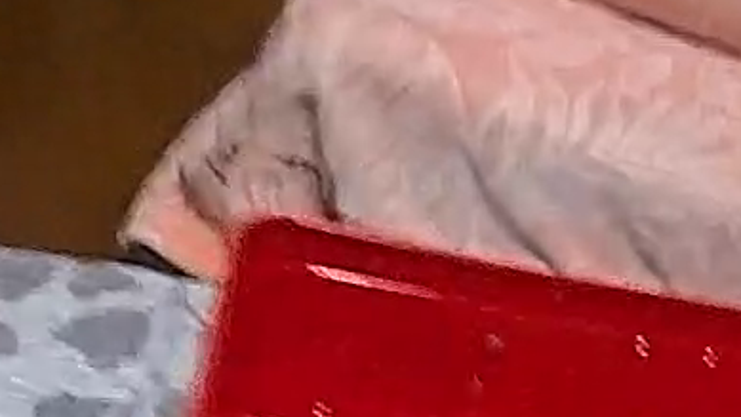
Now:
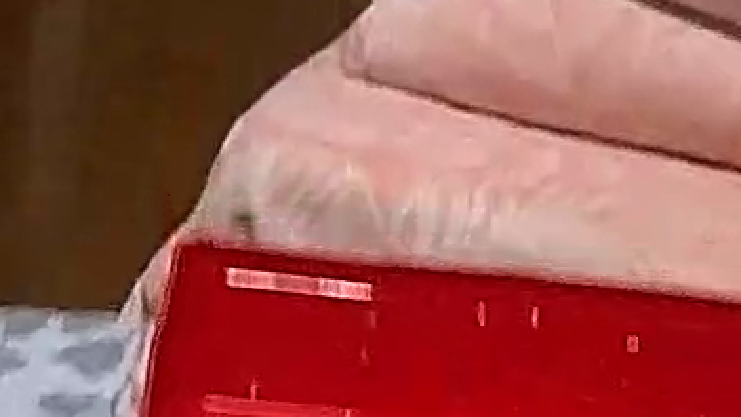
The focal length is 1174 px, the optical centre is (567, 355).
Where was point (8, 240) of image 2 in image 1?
[44, 68]
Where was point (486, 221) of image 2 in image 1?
[588, 137]
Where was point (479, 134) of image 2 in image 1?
[582, 26]
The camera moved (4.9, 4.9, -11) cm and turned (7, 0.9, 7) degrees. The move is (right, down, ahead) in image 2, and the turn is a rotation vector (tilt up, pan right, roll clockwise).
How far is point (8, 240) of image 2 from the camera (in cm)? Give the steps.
Match in image 1: (44, 68)
Lens distortion: too large to triangulate
Depth ≈ 157.3 cm
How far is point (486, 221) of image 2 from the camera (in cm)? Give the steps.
Match in image 1: (588, 137)
Lens distortion: small
With the camera's turn undone = (588, 137) rotated by (-7, -0.9, -7) degrees = (552, 283)
Shift in x = 552 - 486 = 66 px
Pixels from centre = 552 - 567 = -15 px
Depth = (focal length × move right - pixels from centre × move ahead) / shift = (1174 × 4.9 - (-15) × (-11)) / 66 = (5752.6 - 165) / 66 = 5587.6 / 66 = 84.7 cm
